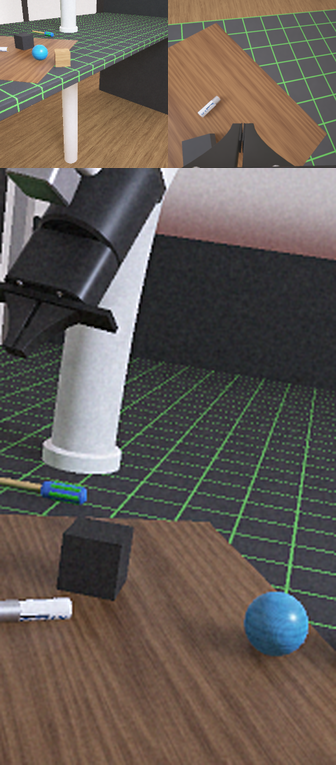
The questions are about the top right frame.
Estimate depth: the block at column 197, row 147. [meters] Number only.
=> 0.201
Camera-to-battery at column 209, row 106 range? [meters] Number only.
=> 0.256
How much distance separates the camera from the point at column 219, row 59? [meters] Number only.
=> 0.316
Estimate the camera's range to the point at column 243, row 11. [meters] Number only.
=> 1.601
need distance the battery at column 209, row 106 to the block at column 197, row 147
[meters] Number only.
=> 0.078
